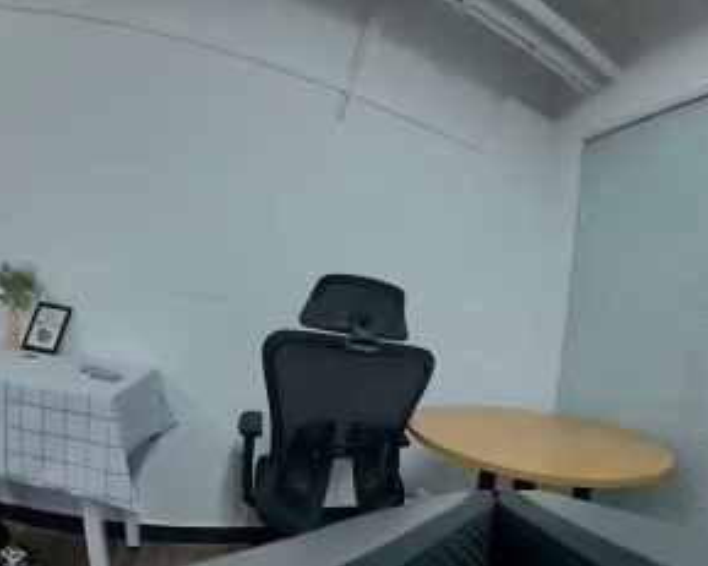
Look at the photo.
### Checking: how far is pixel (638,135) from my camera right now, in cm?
about 142.5 centimeters

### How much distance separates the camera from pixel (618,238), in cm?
about 146.0 centimeters

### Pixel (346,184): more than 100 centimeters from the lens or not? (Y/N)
Y

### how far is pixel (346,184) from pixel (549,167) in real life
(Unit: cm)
about 127.8 centimeters

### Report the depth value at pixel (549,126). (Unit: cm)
about 208.7 centimeters

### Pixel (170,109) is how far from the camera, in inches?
about 61.2 inches

